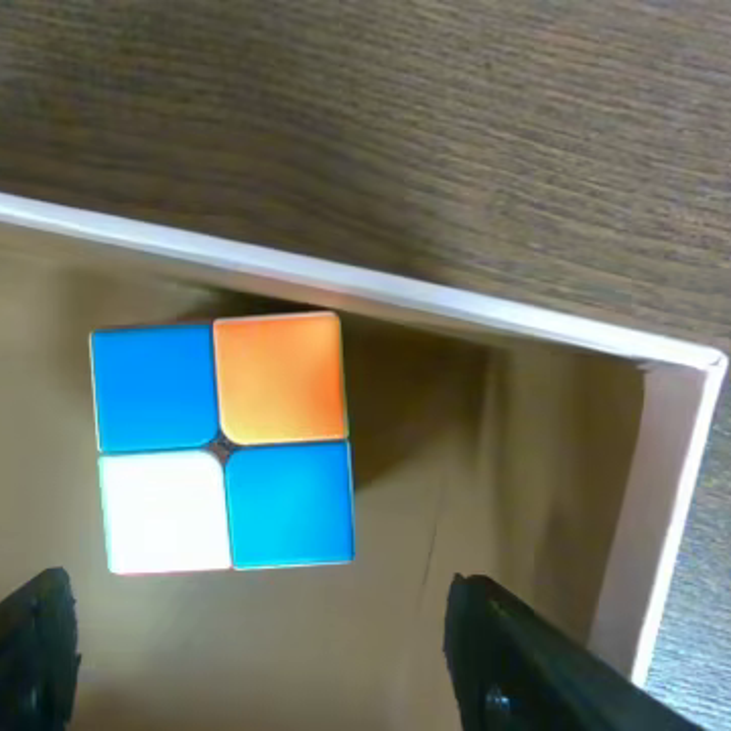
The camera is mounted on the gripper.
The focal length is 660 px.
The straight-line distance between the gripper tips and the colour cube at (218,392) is 1.8 in.
